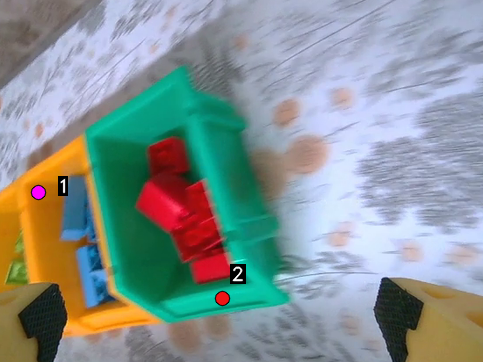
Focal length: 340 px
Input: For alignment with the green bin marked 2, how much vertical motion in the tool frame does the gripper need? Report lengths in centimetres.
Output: down 12.9
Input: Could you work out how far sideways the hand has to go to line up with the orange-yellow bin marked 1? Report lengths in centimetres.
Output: left 19.0
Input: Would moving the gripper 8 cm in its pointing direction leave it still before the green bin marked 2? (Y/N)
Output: Y
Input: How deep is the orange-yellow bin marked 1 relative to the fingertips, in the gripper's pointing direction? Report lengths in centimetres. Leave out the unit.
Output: 25.1
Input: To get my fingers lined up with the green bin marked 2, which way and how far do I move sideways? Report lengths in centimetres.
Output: right 0.5
